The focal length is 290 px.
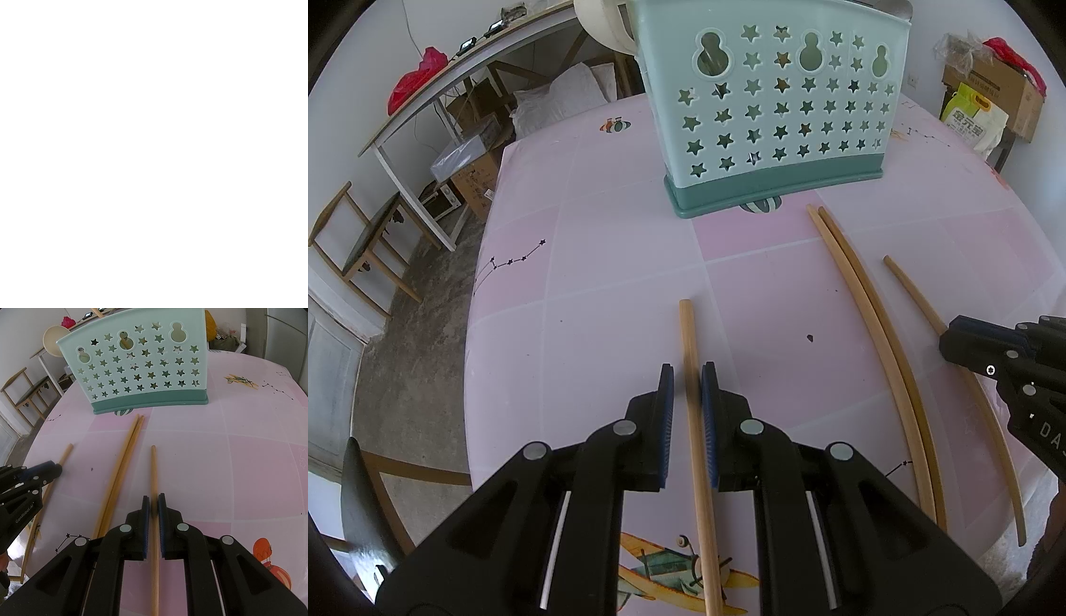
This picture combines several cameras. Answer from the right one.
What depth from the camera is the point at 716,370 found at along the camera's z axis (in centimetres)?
13.1

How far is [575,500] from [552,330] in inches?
4.74

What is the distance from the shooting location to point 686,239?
17.6 cm

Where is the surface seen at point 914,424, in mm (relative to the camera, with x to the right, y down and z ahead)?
(104, 57, 95)

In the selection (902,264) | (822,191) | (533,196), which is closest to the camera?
(902,264)

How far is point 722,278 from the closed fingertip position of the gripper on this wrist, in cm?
5.7

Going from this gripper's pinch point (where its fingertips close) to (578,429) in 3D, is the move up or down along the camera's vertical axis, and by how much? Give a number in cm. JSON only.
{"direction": "down", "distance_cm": 2.6}

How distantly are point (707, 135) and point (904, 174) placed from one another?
198mm

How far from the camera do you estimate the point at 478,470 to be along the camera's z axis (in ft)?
0.369

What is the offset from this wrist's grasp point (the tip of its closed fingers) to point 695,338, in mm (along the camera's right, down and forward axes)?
(3, -17, 9)

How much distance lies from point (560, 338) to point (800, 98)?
0.642 ft

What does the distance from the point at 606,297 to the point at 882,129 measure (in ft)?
0.762

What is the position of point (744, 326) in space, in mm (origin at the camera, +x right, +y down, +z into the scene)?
(27, 12, 141)

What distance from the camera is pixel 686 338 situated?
0.452ft

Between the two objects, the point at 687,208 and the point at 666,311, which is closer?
the point at 666,311

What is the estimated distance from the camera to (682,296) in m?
0.155

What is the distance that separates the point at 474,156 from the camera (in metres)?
0.823

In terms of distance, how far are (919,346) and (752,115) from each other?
15.8cm

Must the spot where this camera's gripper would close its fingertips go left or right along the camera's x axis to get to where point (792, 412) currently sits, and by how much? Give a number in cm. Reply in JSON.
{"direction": "right", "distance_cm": 4.6}

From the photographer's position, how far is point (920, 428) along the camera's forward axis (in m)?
0.095

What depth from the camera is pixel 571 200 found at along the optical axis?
21.9 cm

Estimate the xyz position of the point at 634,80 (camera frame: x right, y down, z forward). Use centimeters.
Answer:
(-28.8, -118.3, 121.2)

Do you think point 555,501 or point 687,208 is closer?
point 555,501

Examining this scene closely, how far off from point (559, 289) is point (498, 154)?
119.9 cm

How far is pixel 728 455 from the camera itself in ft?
0.232

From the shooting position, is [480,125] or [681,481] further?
[480,125]

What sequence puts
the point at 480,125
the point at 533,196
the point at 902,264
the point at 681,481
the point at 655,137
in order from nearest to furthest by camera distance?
1. the point at 681,481
2. the point at 902,264
3. the point at 533,196
4. the point at 655,137
5. the point at 480,125
